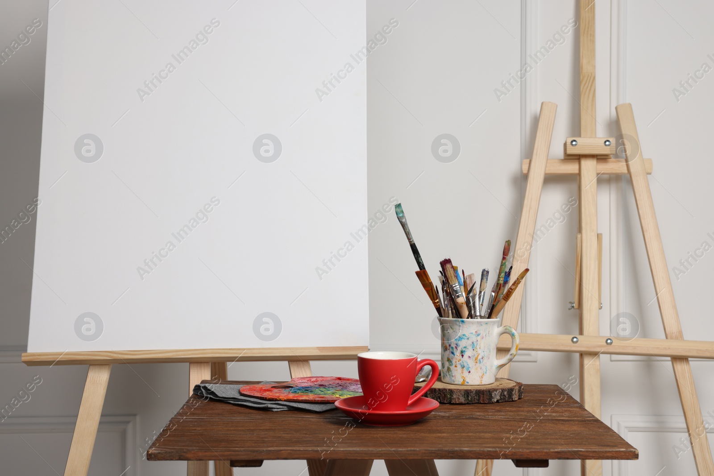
Question: Hey, how wide's the paint-splattered mug @ [473, 350] (centimeters)? A rough figure will do. Reply in plain English.
Answer: The estimated width of the paint-splattered mug @ [473, 350] is 13 centimeters.

Question: How broad is the brush with blue paint @ [420, 262] (centimeters)? A rough figure will do. Reply in plain English.
Answer: To grasp the brush with blue paint @ [420, 262], the gripper must open about 1 centimeter.

Question: From where this photo was taken, how far away is the paint-splattered mug @ [473, 350] (centimeters)? A rough figure will do. Reply in plain English.
Answer: The paint-splattered mug @ [473, 350] has a depth from the camera of 112 centimeters.

Question: What size is the red saucer @ [385, 417] along its longest edge (centimeters)? A rough figure will do. Reply in plain English.
Answer: The true length of the red saucer @ [385, 417], not its pixel size, is 13 centimeters.

